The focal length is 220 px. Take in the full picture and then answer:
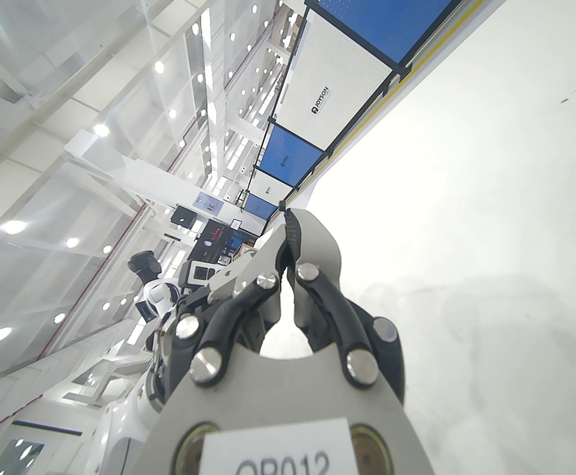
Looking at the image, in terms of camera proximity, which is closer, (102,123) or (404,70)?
(404,70)

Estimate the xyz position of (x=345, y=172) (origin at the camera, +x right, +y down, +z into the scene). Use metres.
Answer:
(0.136, -0.132, 0.495)

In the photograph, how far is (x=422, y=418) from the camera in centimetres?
13.9

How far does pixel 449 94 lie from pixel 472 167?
0.465ft

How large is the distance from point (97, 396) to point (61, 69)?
676.0 cm

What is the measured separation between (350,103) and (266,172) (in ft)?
6.90

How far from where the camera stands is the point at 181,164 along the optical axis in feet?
20.57

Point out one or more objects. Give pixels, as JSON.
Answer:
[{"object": "zip tie", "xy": [281, 206]}]

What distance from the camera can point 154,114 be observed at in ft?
17.94

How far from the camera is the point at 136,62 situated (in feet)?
14.57

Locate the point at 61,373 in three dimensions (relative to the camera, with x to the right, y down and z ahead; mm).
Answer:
(-5420, 3464, 4666)

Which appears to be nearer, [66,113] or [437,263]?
[437,263]

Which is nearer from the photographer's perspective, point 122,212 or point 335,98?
point 335,98

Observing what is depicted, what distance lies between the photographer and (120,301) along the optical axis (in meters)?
6.30

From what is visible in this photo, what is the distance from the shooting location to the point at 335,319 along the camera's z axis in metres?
0.07

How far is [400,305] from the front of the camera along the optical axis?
0.20m

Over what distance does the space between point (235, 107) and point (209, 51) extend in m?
1.45

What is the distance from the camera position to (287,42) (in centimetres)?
647.7
